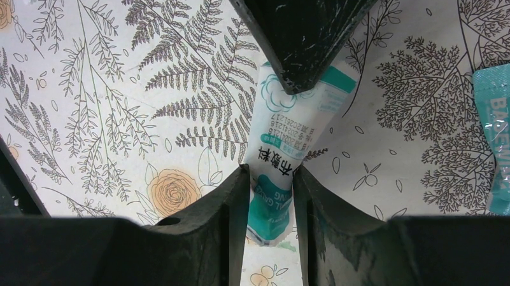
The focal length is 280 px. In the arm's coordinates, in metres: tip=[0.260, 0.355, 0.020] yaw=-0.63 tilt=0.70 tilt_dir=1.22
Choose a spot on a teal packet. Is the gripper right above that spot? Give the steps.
Teal packet: pixel (507, 82)
Where the gripper would land: (271, 170)
Offset right in the picture ≈ 0.108 m
Offset up in the picture ≈ 0.047 m
Picture right, in the arm's axes = (cos(yaw), sin(yaw)) = (cos(-0.63), sin(-0.63)) = (0.808, -0.589)
Picture up, in the arm's axes = (-sin(yaw), cos(yaw)) = (0.589, 0.808)
Move = offset right × picture right + offset up × picture up = 0.108 × (0.808, -0.589) + 0.047 × (0.589, 0.808) = (0.115, -0.026) m
Goal = tip + move = (0.260, 0.355) + (0.115, -0.026) = (0.375, 0.329) m
Length of the move = √(0.115² + (-0.026)²) = 0.118 m
Lined up (within 0.02 m)? 0.118 ≥ 0.02, so no
